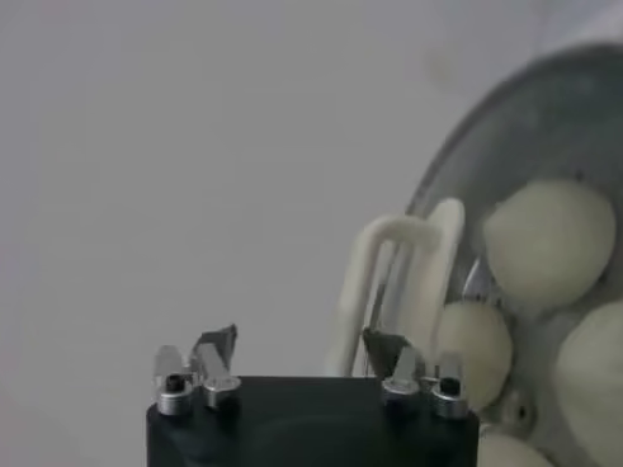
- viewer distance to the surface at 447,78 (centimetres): 60
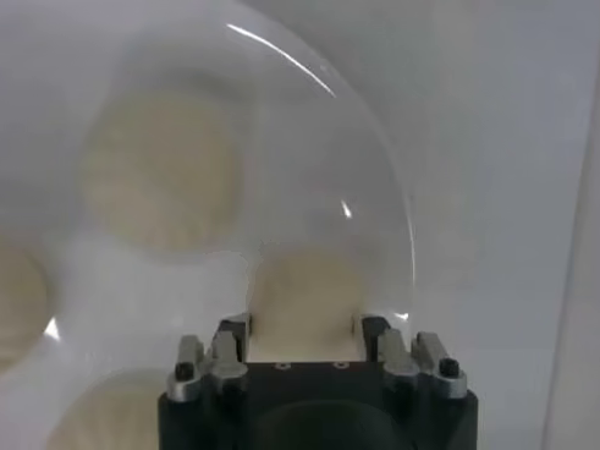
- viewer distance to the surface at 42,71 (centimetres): 20
